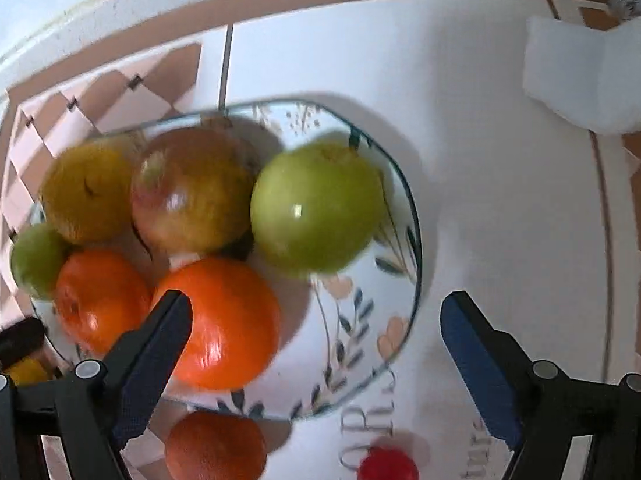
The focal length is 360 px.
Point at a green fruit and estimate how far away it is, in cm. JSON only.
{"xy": [318, 203], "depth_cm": 13.2}
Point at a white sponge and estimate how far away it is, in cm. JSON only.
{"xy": [587, 74], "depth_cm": 15.5}
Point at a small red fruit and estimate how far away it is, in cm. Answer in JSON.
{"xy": [386, 476], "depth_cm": 13.6}
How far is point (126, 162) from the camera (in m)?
0.188
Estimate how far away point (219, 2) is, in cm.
24.2
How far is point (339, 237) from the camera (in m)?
0.135
